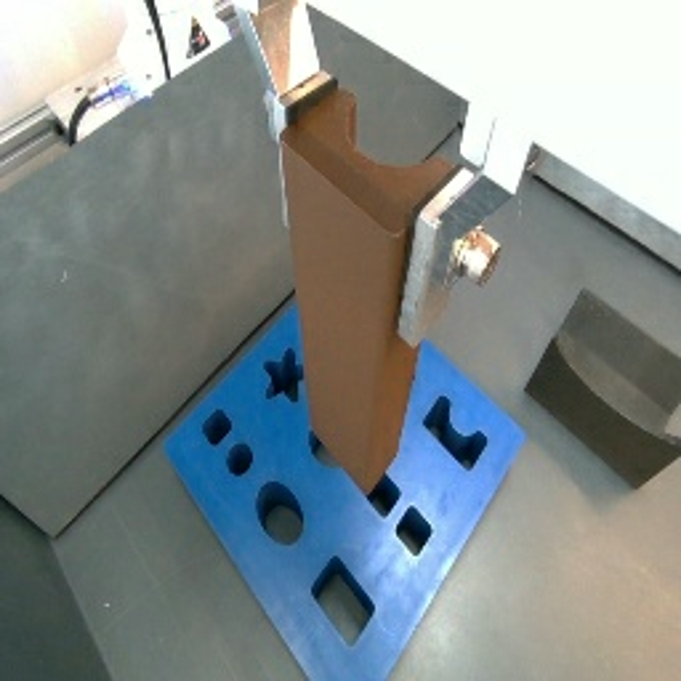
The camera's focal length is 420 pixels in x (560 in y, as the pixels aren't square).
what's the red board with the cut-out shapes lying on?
the board with the cut-outs is actually blue, and it's lying on a grey surface.
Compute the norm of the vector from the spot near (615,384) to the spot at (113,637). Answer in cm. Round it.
Somewhere around 51 cm.
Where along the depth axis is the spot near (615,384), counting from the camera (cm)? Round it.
43 cm, roughly.
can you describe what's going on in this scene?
a gripper is holding a tall brown block with a curved notch over a blue board that has holes of different shapes cut in it. a dark block with a curved face sits off to the right on a grey surface, and there are grey panels behind.
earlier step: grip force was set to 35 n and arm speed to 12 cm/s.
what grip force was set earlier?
35 n
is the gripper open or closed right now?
it's closed around a brown block, with the jaws held apart by it.
